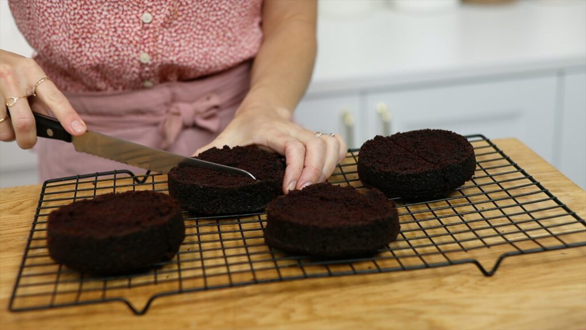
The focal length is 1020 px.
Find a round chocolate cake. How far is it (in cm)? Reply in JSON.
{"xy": [116, 232], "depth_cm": 107.9}
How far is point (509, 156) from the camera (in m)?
1.345
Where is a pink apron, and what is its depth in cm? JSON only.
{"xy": [150, 120], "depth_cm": 145.4}
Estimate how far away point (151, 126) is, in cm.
146.2
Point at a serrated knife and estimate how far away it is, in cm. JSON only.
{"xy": [124, 149], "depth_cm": 124.5}
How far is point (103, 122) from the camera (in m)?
1.451
